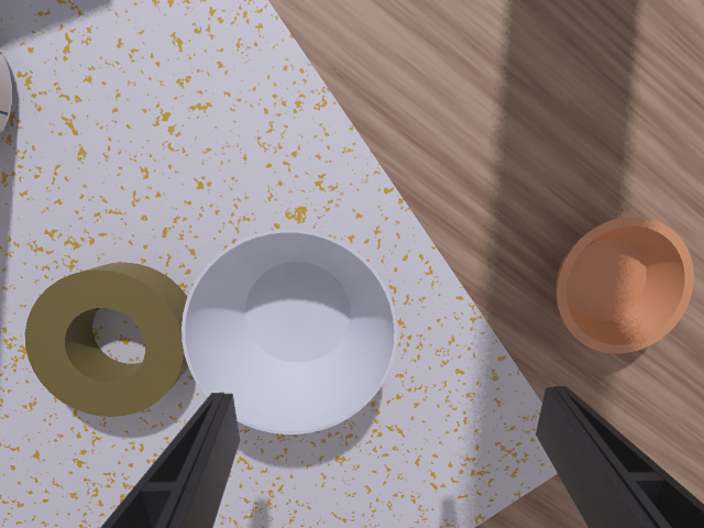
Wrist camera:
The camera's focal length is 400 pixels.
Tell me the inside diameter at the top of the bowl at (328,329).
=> 8 cm
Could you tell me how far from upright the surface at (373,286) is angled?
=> 22 degrees
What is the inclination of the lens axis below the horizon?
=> 80 degrees
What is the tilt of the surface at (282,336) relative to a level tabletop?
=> 0 degrees
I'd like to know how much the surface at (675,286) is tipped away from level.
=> 65 degrees
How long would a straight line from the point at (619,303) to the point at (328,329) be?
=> 14 cm
